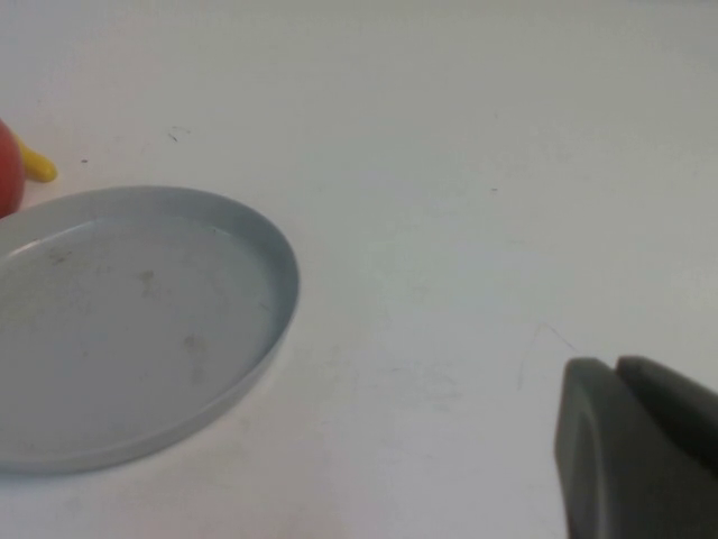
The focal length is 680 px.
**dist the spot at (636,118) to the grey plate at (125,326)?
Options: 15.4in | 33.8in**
15.4in

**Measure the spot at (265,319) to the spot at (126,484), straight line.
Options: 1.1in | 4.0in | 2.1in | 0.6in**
4.0in

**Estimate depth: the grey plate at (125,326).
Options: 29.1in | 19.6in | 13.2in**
13.2in

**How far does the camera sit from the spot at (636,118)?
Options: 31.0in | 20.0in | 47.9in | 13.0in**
20.0in

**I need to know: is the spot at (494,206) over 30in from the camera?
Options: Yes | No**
No

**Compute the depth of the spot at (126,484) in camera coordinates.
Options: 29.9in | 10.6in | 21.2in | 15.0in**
10.6in

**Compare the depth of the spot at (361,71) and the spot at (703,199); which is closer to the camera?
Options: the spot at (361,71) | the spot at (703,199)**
the spot at (703,199)

